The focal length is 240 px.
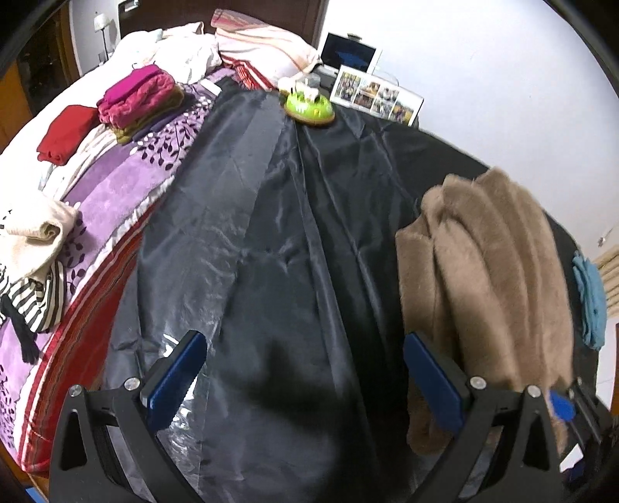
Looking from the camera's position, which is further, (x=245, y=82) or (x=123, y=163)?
(x=245, y=82)

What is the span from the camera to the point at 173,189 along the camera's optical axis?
0.22m

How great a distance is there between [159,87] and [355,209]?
708mm

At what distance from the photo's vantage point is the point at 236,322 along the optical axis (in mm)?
181

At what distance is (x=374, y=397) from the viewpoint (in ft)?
0.56

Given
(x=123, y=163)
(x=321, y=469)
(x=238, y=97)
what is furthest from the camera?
(x=123, y=163)

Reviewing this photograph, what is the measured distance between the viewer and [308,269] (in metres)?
0.21

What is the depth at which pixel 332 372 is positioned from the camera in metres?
0.17

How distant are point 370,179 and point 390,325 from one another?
0.575 feet

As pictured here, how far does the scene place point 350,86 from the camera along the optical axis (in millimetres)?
602

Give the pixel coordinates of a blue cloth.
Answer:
(590,302)

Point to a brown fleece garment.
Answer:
(488,271)

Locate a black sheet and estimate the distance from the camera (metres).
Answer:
(271, 240), 0.215 metres

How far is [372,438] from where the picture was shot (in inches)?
6.09

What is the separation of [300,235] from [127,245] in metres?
0.54

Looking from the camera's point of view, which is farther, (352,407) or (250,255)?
(250,255)

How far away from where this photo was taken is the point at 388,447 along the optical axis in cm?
15.2

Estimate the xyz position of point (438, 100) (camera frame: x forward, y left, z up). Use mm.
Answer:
(680, -538, 669)

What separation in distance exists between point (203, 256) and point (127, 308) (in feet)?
0.28

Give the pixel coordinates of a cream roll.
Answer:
(35, 232)

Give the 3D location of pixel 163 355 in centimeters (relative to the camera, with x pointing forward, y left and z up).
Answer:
(15.6, 11.4, -7.3)
